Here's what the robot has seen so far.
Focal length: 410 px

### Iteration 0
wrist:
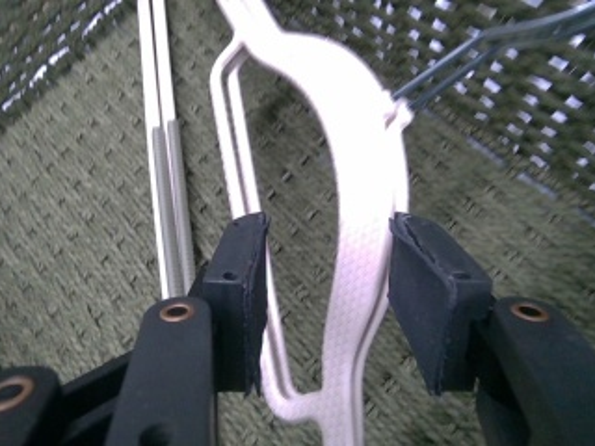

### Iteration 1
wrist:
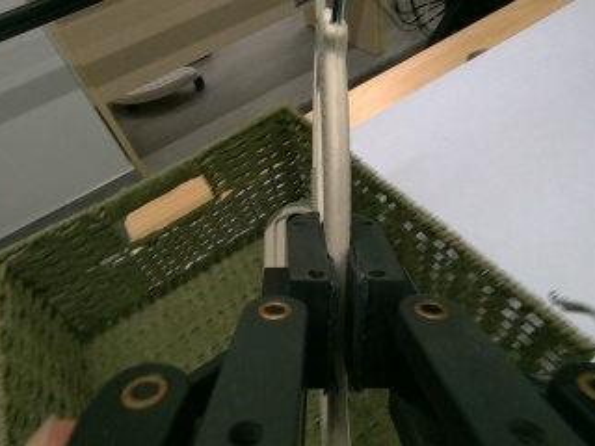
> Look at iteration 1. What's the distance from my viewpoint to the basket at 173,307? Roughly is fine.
Maybe 364 millimeters.
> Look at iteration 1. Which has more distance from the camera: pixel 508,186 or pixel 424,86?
My answer is pixel 424,86.
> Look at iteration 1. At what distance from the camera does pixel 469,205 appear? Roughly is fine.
I'd estimate 387 millimeters.
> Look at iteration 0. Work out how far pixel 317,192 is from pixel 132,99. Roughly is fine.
Somewhere around 135 millimeters.
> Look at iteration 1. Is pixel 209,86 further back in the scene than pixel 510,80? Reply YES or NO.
YES
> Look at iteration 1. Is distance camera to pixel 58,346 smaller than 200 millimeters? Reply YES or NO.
NO
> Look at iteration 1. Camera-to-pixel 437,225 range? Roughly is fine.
About 233 millimeters from the camera.
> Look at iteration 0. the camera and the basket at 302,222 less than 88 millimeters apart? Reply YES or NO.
NO
